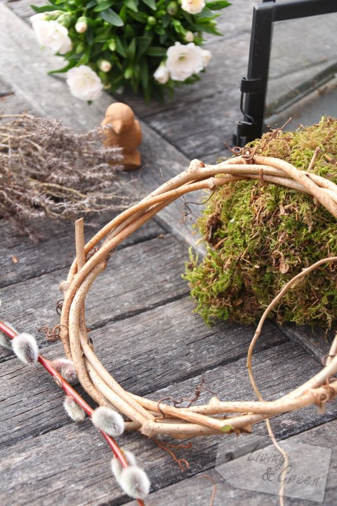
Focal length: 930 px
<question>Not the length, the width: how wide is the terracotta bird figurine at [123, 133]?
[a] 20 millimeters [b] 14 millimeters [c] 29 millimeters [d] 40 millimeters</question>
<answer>[d] 40 millimeters</answer>
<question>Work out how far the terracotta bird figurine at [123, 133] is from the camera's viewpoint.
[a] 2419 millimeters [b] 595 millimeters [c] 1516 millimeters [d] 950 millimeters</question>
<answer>[d] 950 millimeters</answer>
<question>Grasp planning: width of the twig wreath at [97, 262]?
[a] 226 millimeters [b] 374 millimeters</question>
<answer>[a] 226 millimeters</answer>
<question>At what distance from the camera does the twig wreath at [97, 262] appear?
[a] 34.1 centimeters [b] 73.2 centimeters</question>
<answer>[b] 73.2 centimeters</answer>
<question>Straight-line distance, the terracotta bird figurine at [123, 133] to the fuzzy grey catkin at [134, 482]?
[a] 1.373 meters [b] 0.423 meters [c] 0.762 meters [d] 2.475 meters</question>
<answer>[b] 0.423 meters</answer>
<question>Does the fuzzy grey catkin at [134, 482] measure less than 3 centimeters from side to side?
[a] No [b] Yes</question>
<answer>[b] Yes</answer>
